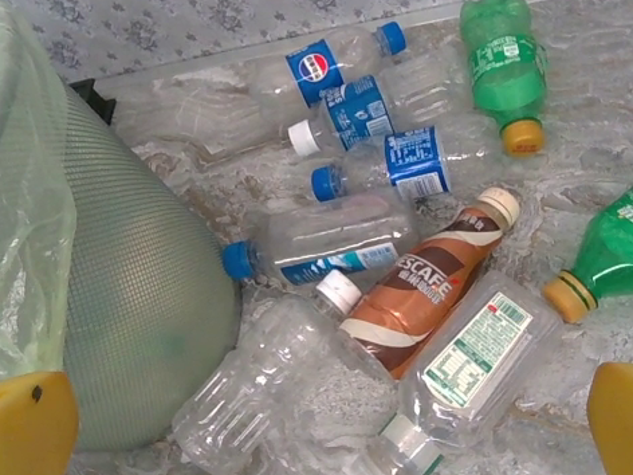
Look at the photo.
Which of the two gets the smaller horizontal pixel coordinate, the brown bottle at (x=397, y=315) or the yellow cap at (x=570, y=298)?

the brown bottle

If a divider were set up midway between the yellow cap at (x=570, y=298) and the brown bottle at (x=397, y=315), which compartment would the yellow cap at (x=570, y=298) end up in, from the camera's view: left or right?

right

